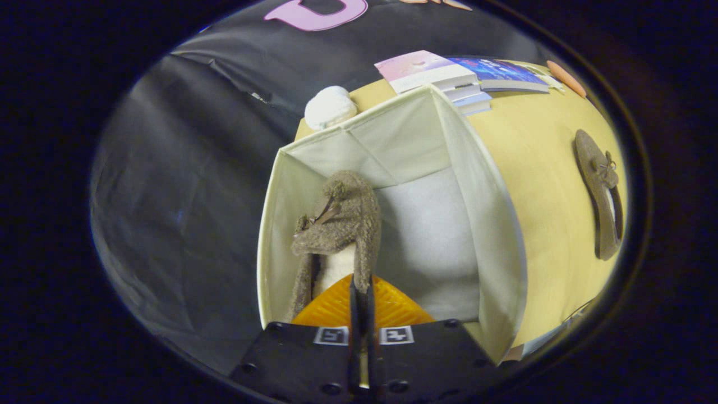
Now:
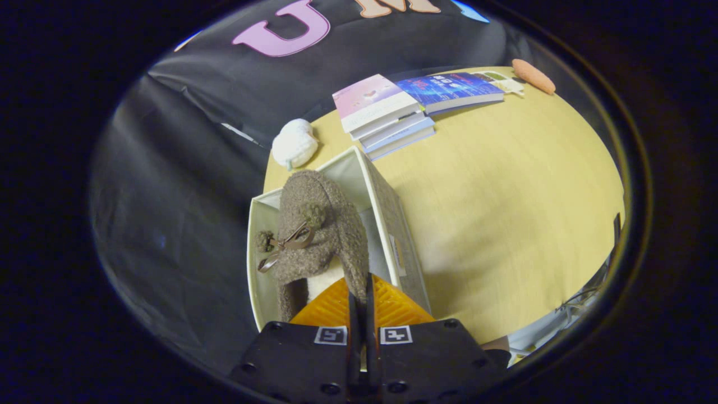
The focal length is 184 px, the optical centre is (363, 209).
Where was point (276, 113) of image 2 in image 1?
[308, 83]
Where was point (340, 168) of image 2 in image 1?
[405, 110]
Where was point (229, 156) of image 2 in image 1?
[254, 124]
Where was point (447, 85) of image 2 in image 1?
[497, 67]
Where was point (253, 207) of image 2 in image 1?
[279, 160]
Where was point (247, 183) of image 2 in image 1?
[271, 152]
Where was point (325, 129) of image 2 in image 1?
[363, 99]
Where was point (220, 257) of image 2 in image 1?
[231, 230]
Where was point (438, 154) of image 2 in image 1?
[495, 130]
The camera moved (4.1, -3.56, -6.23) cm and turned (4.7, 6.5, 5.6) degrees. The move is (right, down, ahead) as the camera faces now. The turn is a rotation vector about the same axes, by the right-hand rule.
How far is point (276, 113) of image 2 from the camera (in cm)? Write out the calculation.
Match in image 1: (308, 83)
Lens distortion: too large to triangulate
Depth ≈ 62.2 cm
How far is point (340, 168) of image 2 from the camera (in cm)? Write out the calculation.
Match in image 1: (405, 110)
Lens distortion: too large to triangulate
Depth ≈ 22.3 cm
